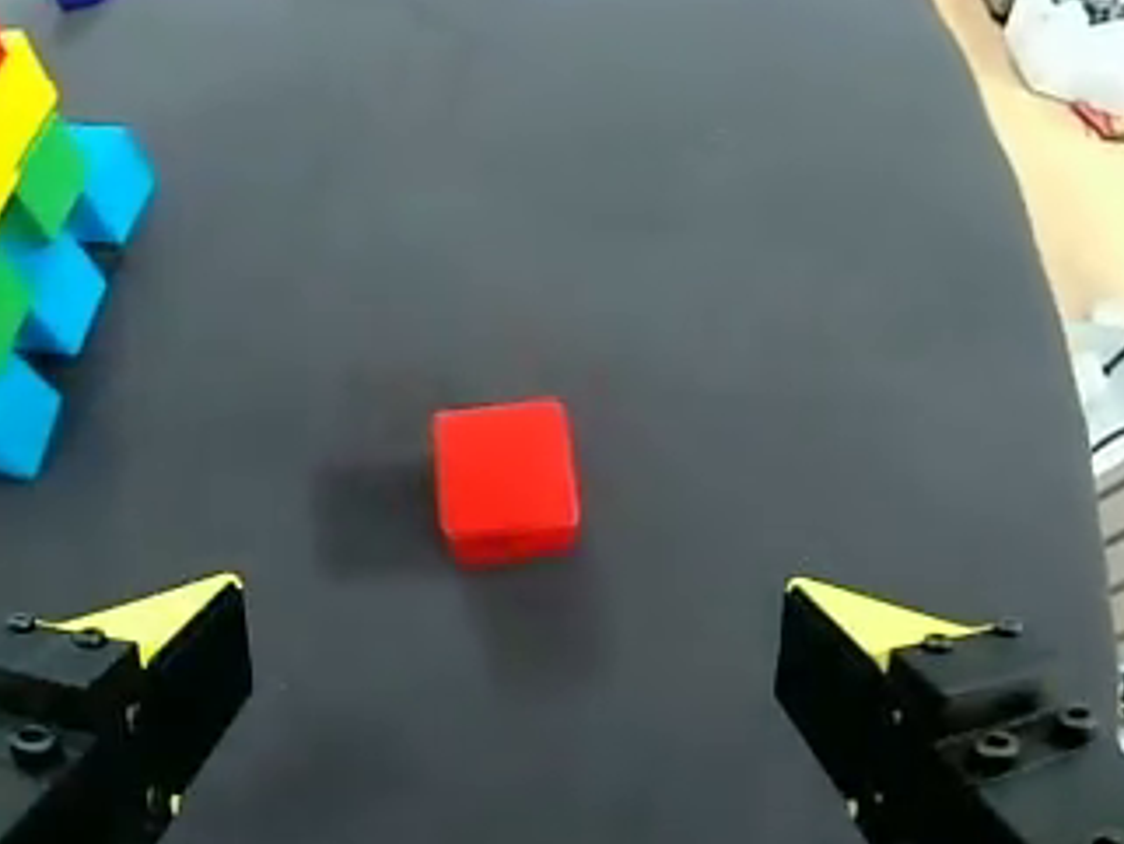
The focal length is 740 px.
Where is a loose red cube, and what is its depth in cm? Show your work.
Location: (509, 474)
Endpoints: (436, 492), (575, 477)
Size in pixels = sqrt((575 - 436)**2 + (492 - 477)**2) = 140 px
True size ~ 3.1 cm
Distance from the camera = focal length * true size / size in pixels = 740 * 3.1 / 140 = 16.4 cm
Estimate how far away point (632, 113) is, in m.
0.262
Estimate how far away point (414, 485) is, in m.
0.193
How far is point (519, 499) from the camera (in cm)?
16.1
